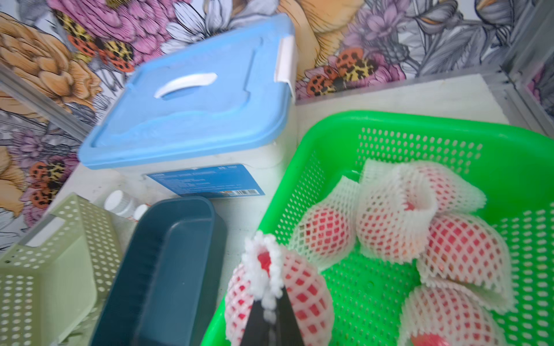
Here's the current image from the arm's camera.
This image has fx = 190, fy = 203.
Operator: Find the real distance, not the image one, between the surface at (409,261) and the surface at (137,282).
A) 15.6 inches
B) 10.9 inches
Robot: A) 15.6 inches
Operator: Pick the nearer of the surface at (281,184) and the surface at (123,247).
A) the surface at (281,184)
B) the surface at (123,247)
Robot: A) the surface at (281,184)
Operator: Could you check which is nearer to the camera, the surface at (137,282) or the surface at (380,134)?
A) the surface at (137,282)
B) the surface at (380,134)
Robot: B) the surface at (380,134)
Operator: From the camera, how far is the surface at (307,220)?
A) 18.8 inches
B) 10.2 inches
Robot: B) 10.2 inches
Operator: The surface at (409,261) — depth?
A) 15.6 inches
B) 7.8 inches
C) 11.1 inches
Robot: B) 7.8 inches
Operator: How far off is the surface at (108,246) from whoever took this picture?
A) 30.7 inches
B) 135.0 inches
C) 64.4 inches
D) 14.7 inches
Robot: D) 14.7 inches
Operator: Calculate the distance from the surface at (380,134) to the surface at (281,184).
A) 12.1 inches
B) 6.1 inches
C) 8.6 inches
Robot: B) 6.1 inches
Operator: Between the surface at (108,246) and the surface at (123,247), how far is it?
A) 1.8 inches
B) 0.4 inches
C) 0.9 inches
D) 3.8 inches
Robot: A) 1.8 inches
